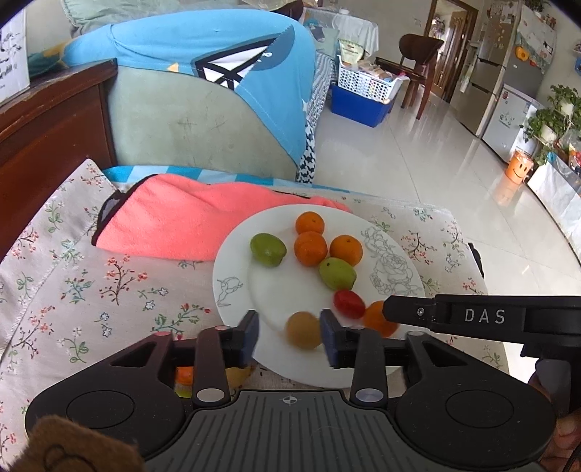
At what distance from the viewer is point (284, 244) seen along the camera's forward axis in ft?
0.83

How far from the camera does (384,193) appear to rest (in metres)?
1.03

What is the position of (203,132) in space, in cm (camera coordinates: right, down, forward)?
(-12.7, -17.2, 35.3)

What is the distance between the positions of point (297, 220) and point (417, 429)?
24.7 cm

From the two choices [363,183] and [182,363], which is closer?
[182,363]

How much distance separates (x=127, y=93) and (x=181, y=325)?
1.161 feet

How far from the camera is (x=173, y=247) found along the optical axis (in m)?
0.25

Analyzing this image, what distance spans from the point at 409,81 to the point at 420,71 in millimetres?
241

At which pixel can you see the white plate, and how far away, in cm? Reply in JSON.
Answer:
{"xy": [236, 261], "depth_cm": 24.5}

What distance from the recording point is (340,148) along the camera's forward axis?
1258mm

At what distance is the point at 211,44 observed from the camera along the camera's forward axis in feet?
0.84

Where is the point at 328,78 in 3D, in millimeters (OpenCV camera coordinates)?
(206, -958, 1282)

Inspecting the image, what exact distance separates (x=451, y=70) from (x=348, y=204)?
15.601 feet

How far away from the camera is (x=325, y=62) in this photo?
1250 millimetres

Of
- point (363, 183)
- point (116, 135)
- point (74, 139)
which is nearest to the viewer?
point (74, 139)

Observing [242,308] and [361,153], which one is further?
[361,153]

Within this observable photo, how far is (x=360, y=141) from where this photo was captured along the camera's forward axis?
1362 millimetres

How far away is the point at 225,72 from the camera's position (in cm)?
28.5
